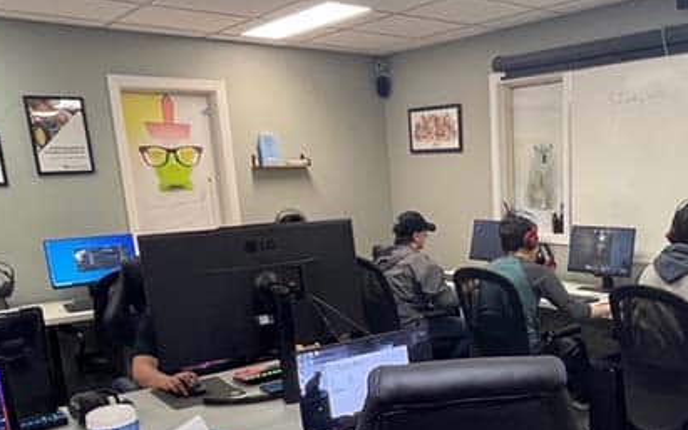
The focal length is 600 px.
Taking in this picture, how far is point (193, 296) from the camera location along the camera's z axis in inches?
76.5

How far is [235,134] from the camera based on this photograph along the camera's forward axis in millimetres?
5334

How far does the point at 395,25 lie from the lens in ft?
14.6

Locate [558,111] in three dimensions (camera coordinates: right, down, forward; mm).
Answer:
(1648, -796, 4313)

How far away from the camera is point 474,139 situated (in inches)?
195

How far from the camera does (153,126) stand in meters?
5.21

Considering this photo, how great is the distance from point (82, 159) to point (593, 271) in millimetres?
3644

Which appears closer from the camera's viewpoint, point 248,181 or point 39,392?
point 39,392

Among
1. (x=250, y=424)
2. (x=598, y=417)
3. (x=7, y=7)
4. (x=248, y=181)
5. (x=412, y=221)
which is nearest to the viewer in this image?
(x=250, y=424)

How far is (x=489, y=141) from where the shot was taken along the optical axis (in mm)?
4789

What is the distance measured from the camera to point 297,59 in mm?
5519

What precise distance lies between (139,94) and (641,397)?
4224 mm

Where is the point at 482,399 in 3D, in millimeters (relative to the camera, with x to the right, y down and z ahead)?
(210, 273, 854)

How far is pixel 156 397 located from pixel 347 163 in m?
3.72

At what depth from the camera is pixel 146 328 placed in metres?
2.49

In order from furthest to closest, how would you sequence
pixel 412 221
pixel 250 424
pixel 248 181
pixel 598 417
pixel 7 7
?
1. pixel 248 181
2. pixel 7 7
3. pixel 412 221
4. pixel 598 417
5. pixel 250 424

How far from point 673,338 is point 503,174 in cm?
267

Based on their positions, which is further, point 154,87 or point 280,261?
point 154,87

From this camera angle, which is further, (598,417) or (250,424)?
(598,417)

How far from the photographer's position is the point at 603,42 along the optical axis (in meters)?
3.64

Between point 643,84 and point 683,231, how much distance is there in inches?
59.1

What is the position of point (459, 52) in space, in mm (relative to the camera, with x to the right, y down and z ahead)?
(1011, -1348, 4957)

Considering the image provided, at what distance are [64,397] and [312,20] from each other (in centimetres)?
304
